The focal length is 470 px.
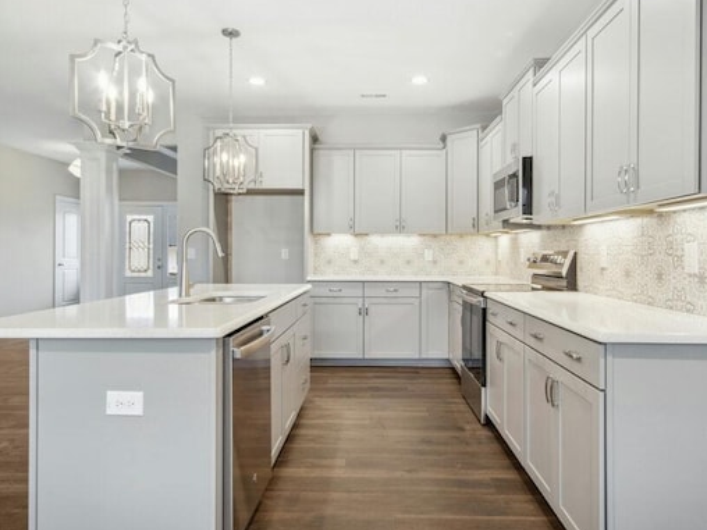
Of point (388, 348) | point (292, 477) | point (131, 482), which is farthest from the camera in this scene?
point (388, 348)

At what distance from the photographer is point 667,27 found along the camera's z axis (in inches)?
65.2

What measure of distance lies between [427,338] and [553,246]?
5.23ft

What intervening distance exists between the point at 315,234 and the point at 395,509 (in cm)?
326

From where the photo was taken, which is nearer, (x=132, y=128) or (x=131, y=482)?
(x=131, y=482)

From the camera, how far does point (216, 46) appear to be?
11.6 ft

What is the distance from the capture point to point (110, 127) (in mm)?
2176

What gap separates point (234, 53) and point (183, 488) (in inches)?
123

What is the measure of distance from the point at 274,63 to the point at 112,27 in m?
1.16

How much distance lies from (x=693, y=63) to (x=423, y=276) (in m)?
3.67

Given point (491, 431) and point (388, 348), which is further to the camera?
point (388, 348)

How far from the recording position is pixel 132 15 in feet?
10.1

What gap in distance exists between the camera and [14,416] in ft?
10.9

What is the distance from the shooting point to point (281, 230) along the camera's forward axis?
523 centimetres

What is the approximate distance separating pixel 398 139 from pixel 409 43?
1.73m

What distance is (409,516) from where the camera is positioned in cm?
208

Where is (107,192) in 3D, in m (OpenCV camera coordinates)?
(-3.12, -0.93, 6.06)

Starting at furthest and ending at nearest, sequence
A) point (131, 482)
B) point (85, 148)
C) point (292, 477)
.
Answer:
point (85, 148) → point (292, 477) → point (131, 482)

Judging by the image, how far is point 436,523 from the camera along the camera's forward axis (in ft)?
6.65

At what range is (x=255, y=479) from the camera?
2.02 metres

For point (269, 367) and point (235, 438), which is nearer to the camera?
point (235, 438)

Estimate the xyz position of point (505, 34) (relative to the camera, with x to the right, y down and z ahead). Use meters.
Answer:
(1.07, -1.62, 3.22)

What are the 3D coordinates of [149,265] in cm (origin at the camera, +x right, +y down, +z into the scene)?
(-353, 0, 826)
